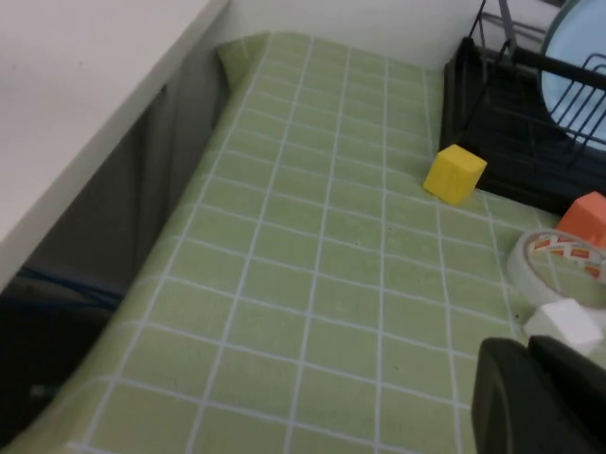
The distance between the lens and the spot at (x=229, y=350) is 34 cm.
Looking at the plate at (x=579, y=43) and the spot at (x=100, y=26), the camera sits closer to the spot at (x=100, y=26).
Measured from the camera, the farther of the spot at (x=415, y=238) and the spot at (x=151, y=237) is the spot at (x=151, y=237).
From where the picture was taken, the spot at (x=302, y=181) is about 50 cm away.
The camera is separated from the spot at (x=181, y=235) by 41 cm.
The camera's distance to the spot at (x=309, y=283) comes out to 40 cm.
